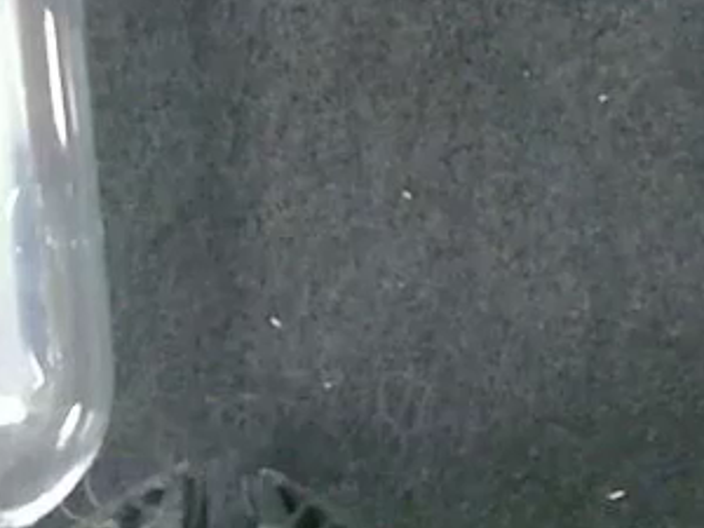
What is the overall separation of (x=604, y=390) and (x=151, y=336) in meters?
0.065

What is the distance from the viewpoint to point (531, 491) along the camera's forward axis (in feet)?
0.493

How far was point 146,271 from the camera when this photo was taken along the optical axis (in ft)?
0.509

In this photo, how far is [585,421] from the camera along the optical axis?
0.151 meters

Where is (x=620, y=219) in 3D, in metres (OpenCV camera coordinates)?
(0.038, -0.006, 0.153)

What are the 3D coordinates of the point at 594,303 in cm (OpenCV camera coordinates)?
(3.4, 0.6, 15.2)

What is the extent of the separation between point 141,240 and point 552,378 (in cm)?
6.2

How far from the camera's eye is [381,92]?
156mm

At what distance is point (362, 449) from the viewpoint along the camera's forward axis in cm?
15.2

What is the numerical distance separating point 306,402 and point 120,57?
2.27 inches

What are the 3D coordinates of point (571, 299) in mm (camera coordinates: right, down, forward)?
(31, 5, 152)

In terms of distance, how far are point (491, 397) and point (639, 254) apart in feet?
0.094

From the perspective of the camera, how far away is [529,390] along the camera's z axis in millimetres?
152

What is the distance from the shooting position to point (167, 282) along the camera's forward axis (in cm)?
15.5

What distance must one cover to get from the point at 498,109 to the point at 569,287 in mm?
27

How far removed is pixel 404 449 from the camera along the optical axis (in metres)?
0.152

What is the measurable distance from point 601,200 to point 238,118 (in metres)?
0.053

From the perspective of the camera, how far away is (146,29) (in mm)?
158
